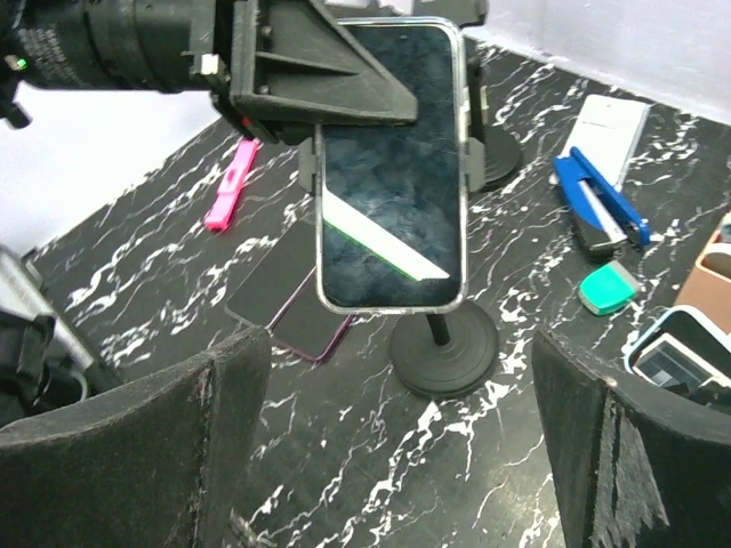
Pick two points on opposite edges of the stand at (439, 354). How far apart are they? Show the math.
Real span ≈ 10.8 cm
Endpoints: (393, 365), (498, 341)
Span in pixels = √((498 - 393)² + (365 - 341)²) = 108 px
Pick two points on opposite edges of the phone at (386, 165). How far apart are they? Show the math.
Real span ≈ 7.3 cm
Endpoints: (319, 166), (466, 164)
Span in pixels = √((466 - 319)² + (166 - 164)²) = 147 px
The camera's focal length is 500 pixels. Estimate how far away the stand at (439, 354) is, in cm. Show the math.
Depth = focal length × real span / span in pixels = 500 × 10.8 / 108 = 50.0 cm
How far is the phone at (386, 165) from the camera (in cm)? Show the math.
Depth = focal length × real span / span in pixels = 500 × 7.3 / 147 = 24.8 cm
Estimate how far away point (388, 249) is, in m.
0.239
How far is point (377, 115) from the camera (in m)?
0.239
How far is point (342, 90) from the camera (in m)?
0.239
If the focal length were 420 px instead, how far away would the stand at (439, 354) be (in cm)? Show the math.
Depth = focal length × real span / span in pixels = 420 × 10.8 / 108 = 42.0 cm
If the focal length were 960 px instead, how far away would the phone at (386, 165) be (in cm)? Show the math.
Depth = focal length × real span / span in pixels = 960 × 7.3 / 147 = 47.7 cm
